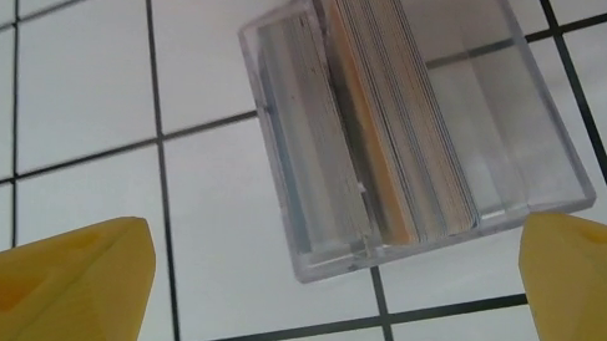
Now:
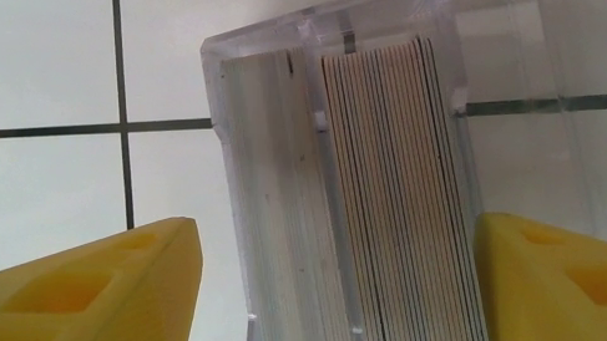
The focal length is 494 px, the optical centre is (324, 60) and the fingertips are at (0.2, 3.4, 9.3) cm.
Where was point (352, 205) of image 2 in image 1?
[364, 81]
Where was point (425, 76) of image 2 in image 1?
out of view
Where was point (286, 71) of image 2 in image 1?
[299, 25]
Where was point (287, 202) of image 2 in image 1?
[306, 99]
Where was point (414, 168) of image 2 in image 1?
[397, 54]
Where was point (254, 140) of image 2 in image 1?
[282, 67]
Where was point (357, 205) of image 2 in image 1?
[368, 81]
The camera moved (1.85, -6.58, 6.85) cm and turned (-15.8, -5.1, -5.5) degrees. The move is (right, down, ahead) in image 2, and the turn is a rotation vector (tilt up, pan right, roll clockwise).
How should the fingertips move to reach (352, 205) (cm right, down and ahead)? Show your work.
In image 1: (364, 81)
Lens distortion: small
Without the rotation = (364, 81) rotated by (15.8, 5.1, 5.5) degrees = (415, -52)
Disparity in y = -52 - 205 = -257 px
Pixels from centre = -52 - 60 = -112 px
Depth = (focal length * move down - pixels from centre * move ahead) / disparity = (494 * (-6.58) - (-112) * 6.85) / (-257) = (-3250.52 - (-767.2)) / (-257) = -2483.32 / (-257) = 9.7 cm
Right of the camera = (x - centre x) * depth / focal length = (352 - 324) * 9.7 / 494 = 0.5 cm
Down from the camera = (y - centre y) * depth / focal length = (205 - 60) * 9.7 / 494 = 2.8 cm
Offset = (right, down, depth) - fingertips = (0.5, 2.8, 9.7) - (0.2, 3.4, 9.3) = (0.3, -0.6, 0.4) cm
Would the fingertips close on that exact spot? maybe
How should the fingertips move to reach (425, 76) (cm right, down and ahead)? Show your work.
In image 1: out of view, so can't triangulate
Estimated depth ~ 8.8 cm
Right of the camera = (x - centre x) * depth / focal length = (425 - 324) * 8.8 / 494 = 1.8 cm
Down from the camera = (y - centre y) * depth / focal length = (76 - 60) * 8.8 / 494 = 0.3 cm
Offset = (right, down, depth) - fingertips = (1.8, 0.3, 8.8) - (0.2, 3.4, 9.3) = (1.6, -3.1, -0.5) cm
Would the fingertips close on that exact spot? no
